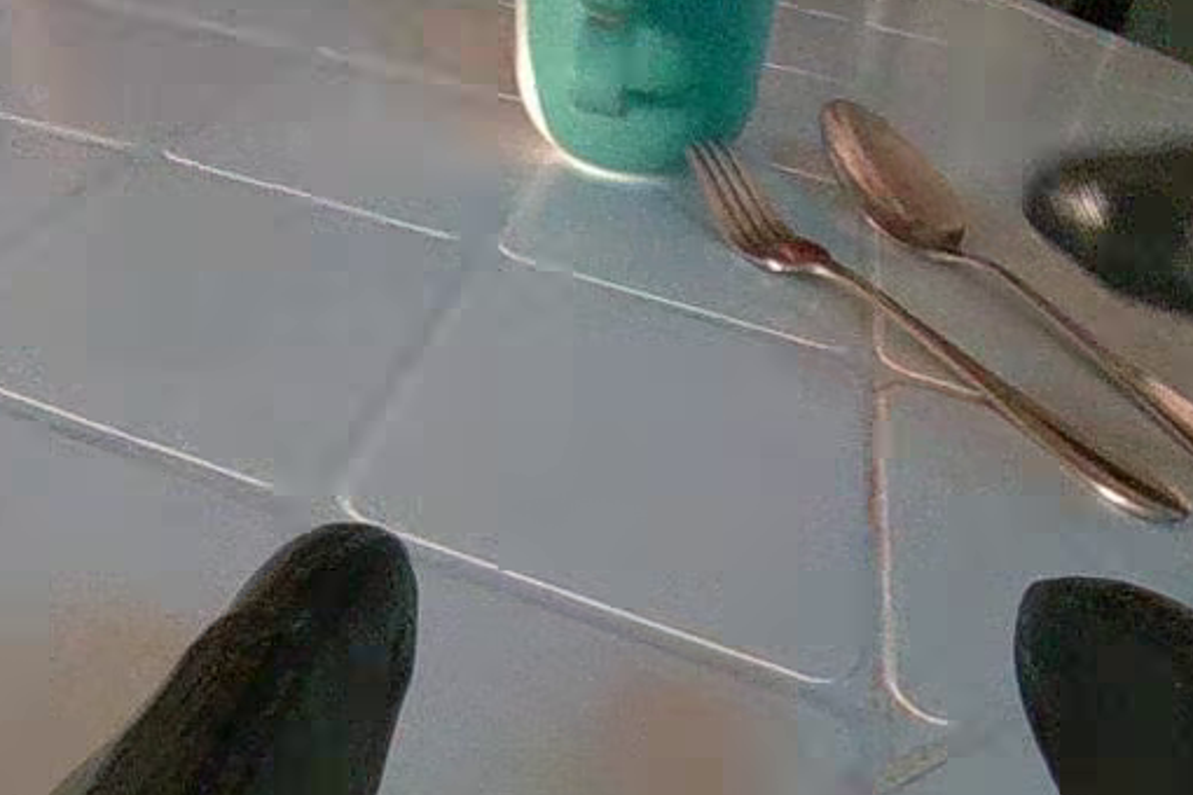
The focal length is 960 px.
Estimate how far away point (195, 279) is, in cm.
23.7
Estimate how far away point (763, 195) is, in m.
0.29
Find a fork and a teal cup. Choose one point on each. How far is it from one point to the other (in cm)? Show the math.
Fork: at (749, 223), depth ≈ 28.1 cm
Teal cup: at (639, 64), depth ≈ 26.4 cm
Offset across the image ≈ 5.1 cm
Depth offset = 28.1 − 26.4 = 1.7 cm
Straight-line distance = √(offset across the image² + depth offset²) = √(5.1² + 1.7²) = 5.4 cm
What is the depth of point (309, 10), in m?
0.39
